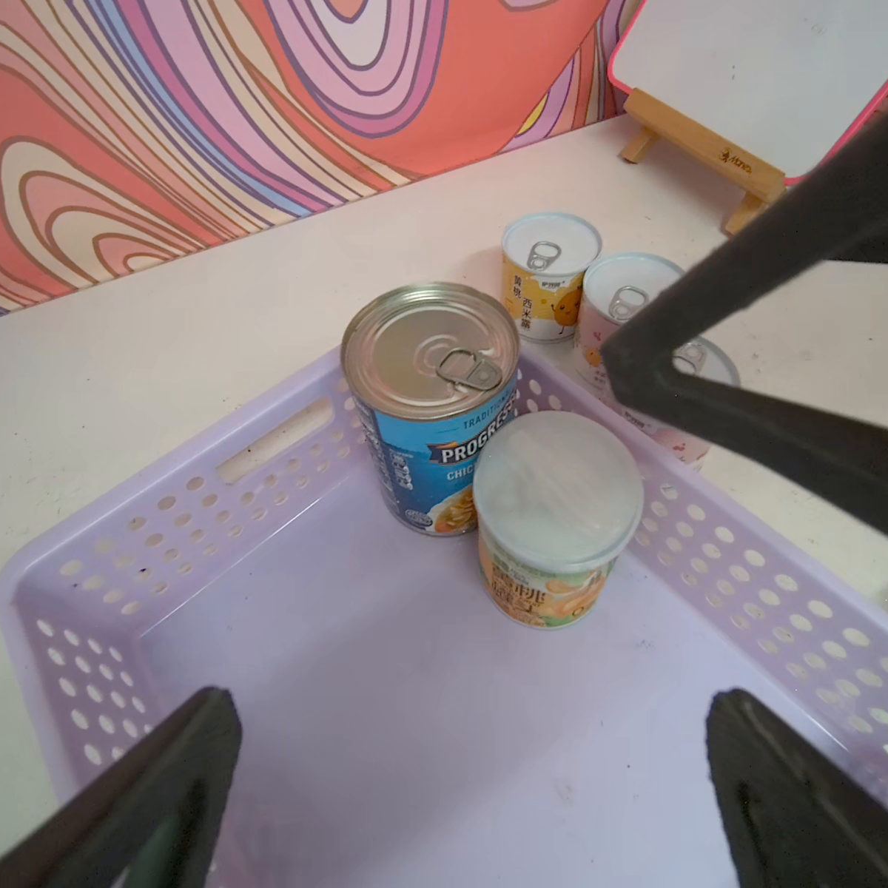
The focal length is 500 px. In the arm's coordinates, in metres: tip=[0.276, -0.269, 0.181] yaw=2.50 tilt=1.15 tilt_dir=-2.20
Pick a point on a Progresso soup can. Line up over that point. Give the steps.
Progresso soup can: pixel (434, 454)
Where the gripper would land: (474, 803)
Error right in the image ≈ -0.018 m
Error up in the image ≈ 0.119 m
Image right, in the arm's axes = (cos(yaw), sin(yaw)) = (cos(2.50), sin(2.50)) = (-0.801, 0.598)
Image up, in the arm's axes = (-sin(yaw), cos(yaw)) = (-0.598, -0.801)
Move = error right × image right + error up × image up = -0.018 × (-0.801, 0.598) + 0.119 × (-0.598, -0.801) = (-0.057, -0.106) m
New position = tip + move = (0.276, -0.269) + (-0.057, -0.106) = (0.219, -0.375) m
Distance to move = √((-0.057)² + (-0.106)²) = 0.120 m
Already lined up (within 0.02 m)? 0.120 ≥ 0.02, so no
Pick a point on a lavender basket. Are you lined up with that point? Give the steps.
Lavender basket: pixel (188, 530)
Where the gripper would land: (474, 803)
Error right in the image ≈ -0.145 m
Error up in the image ≈ 0.102 m
Image right, in the arm's axes = (cos(yaw), sin(yaw)) = (cos(2.50), sin(2.50)) = (-0.801, 0.598)
Image up, in the arm's axes = (-sin(yaw), cos(yaw)) = (-0.598, -0.801)
Move = error right × image right + error up × image up = -0.145 × (-0.801, 0.598) + 0.102 × (-0.598, -0.801) = (0.055, -0.168) m
New position = tip + move = (0.276, -0.269) + (0.055, -0.168) = (0.331, -0.437) m
Distance to move = √(0.055² + (-0.168)²) = 0.177 m
Lined up (within 0.02 m)? 0.177 ≥ 0.02, so no
